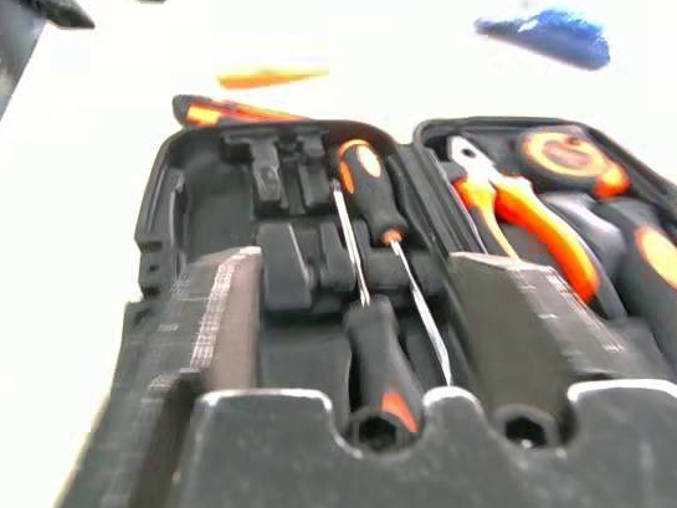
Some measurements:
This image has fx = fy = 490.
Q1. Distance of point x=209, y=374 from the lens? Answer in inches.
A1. Point x=209, y=374 sits about 2.7 in away.

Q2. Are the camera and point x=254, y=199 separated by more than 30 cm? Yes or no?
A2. No

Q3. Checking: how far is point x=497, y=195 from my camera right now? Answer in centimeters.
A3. It's 26.3 cm away.

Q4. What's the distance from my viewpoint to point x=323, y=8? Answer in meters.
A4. Roughly 0.542 m from the viewpoint.

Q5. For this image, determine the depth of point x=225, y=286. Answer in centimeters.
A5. Its depth is about 7.8 cm.

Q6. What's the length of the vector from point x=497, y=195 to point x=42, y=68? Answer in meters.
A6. I'd say 0.358 m.

